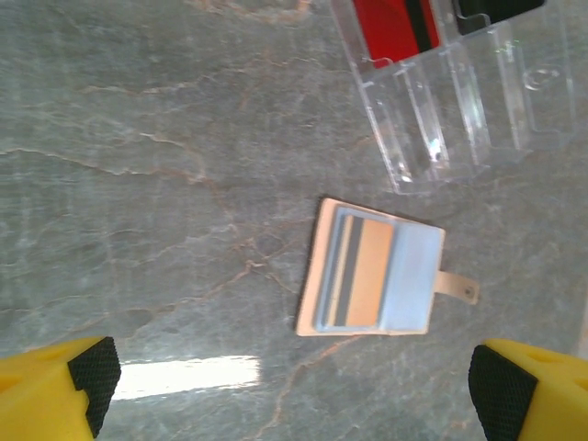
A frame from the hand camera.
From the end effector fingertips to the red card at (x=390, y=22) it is 0.249 m.
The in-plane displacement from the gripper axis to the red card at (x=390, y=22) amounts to 0.067 m right and 0.088 m up.
